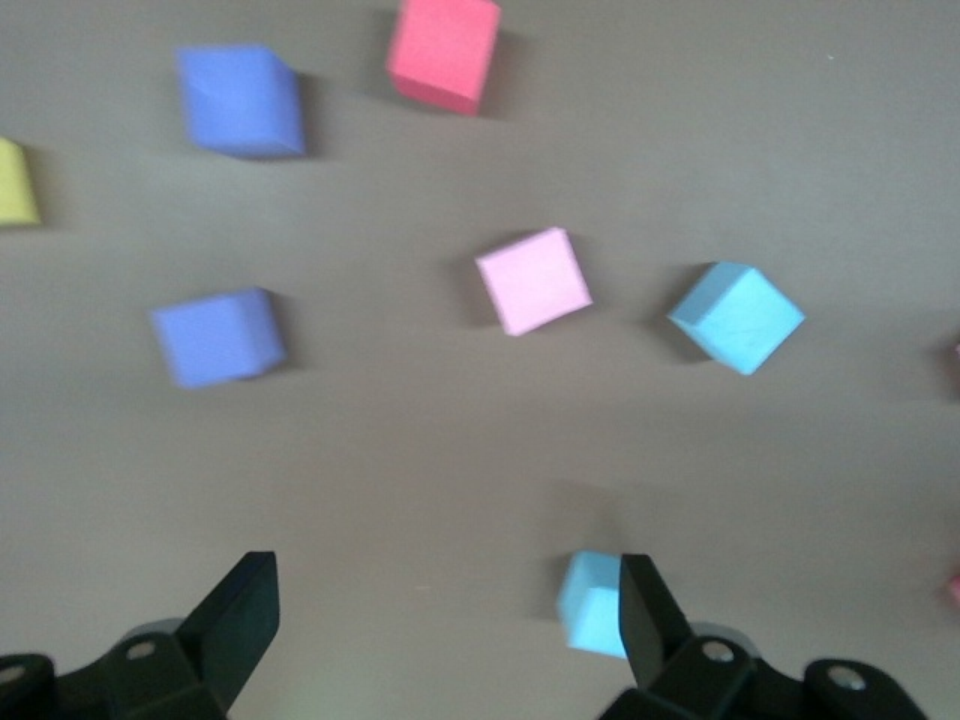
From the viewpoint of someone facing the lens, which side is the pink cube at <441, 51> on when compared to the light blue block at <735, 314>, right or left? right
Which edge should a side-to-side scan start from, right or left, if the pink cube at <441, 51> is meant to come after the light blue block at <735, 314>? right
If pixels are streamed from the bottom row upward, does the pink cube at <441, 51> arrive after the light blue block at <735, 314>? yes
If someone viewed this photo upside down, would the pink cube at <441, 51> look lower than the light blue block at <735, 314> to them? yes
